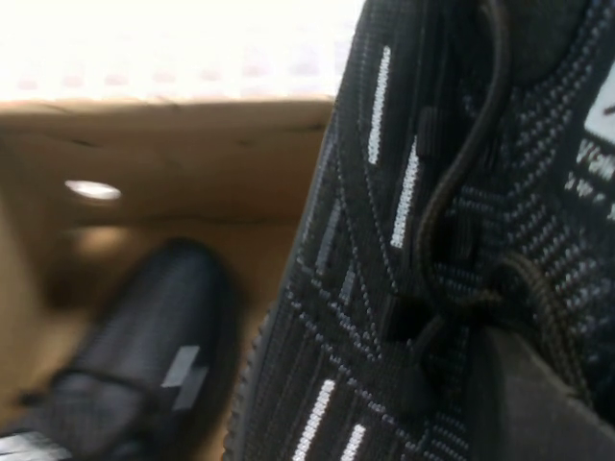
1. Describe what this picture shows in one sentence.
A black shoe with pale stitched dashes is held close to the camera, with another dark shoe lying blurred in a brown cardboard box behind it.
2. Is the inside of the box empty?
No, a dark shoe is in it.
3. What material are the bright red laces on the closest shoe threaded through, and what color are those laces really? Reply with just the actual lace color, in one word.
Black
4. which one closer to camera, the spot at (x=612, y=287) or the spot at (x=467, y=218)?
The spot at (x=612, y=287) is nearer the lens.
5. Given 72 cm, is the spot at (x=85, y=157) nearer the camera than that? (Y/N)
Y
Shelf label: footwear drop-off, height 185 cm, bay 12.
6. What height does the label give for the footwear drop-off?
The label gives a height of 185 cm.
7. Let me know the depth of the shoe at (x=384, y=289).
12.5 cm, roughly.
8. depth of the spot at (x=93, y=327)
Its depth is about 34.0 cm.
